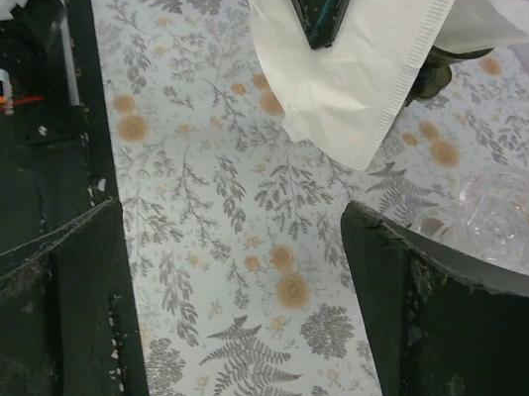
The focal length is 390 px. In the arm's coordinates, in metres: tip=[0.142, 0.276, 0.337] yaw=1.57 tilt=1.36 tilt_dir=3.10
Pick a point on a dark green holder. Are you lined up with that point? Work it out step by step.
Dark green holder: pixel (434, 74)
Spot straight below the gripper: (191, 310)
Gap right in the image ≈ 0.249 m
Gap up in the image ≈ 0.224 m
Image right, in the arm's axes = (cos(yaw), sin(yaw)) = (cos(1.57), sin(1.57)) = (0.001, 1.000)
Image up, in the arm's axes = (-sin(yaw), cos(yaw)) = (-1.000, 0.001)
Move = gap right × image right + gap up × image up = 0.249 × (0.001, 1.000) + 0.224 × (-1.000, 0.001) = (-0.224, 0.249) m
Target = tip + move = (0.142, 0.276) + (-0.224, 0.249) = (-0.082, 0.525) m
Distance to move = √((-0.224)² + 0.249²) = 0.335 m
Lined up (within 0.02 m)? 0.335 ≥ 0.02, so no
